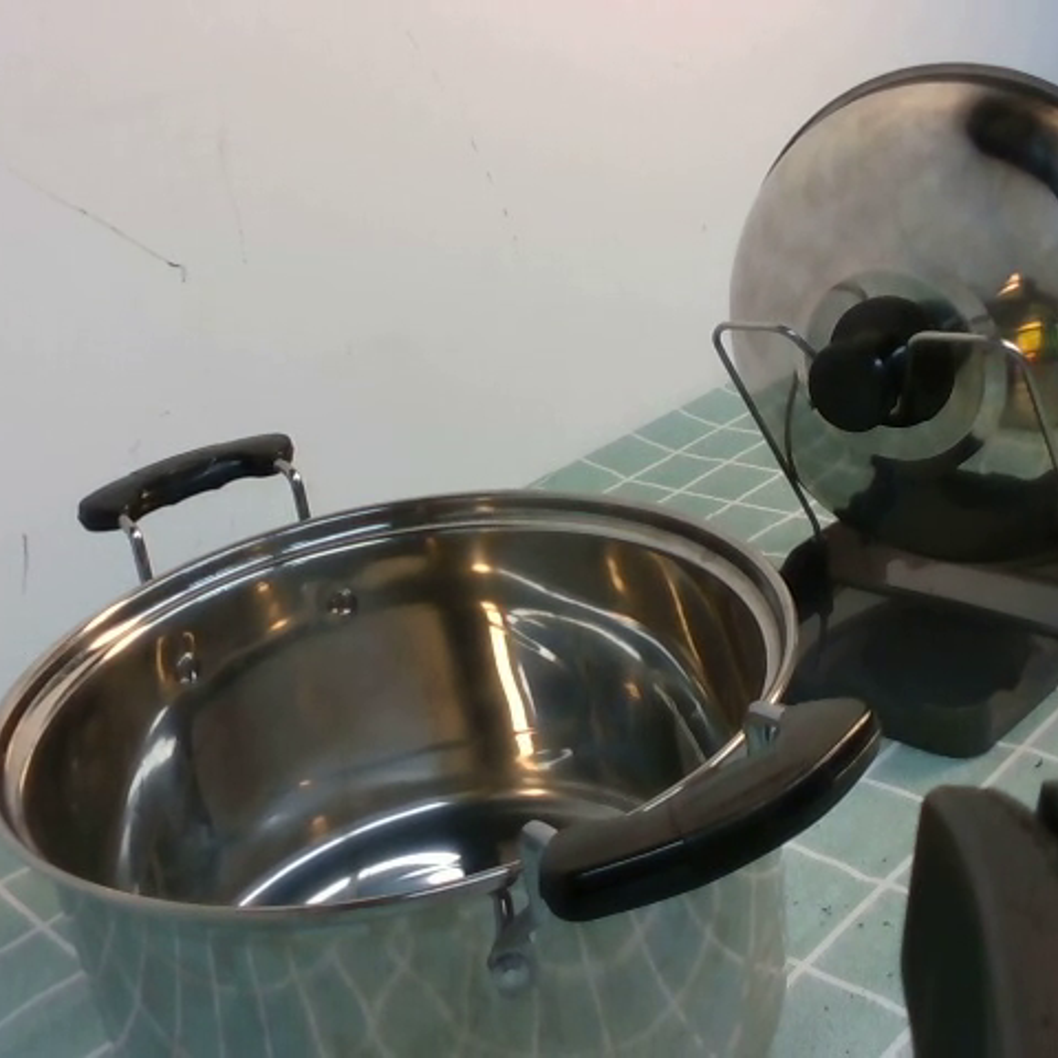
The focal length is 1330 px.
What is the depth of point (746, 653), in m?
0.42
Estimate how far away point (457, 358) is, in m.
0.77
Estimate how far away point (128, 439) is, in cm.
64.3
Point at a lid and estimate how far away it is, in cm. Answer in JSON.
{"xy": [970, 199], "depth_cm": 51.9}
